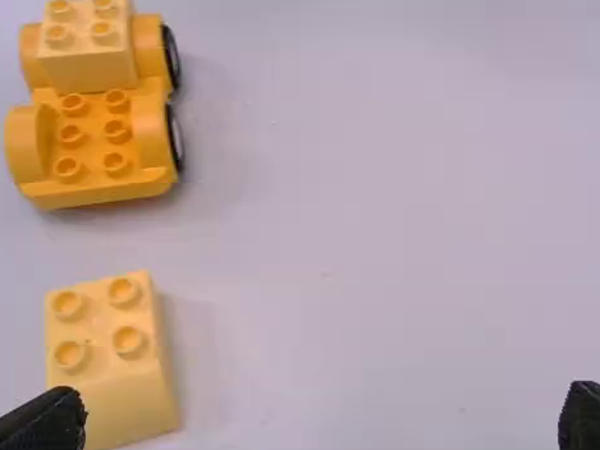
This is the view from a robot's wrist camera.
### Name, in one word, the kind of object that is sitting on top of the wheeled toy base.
block

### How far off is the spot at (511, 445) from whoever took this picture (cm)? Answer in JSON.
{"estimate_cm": 15}

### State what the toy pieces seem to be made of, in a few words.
Hard, molded plastic

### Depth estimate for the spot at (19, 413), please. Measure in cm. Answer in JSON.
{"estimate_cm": 8}

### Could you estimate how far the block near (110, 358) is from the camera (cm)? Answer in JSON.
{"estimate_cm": 15}

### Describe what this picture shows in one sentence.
A yellow-orange toy car base with a pale yellow block stacked on it and a similar loose block sit on a plain, light surface, with dark gripper fingertips at the lower edges of the view.

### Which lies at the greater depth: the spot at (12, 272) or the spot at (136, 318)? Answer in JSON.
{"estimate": "spot at (12, 272)"}

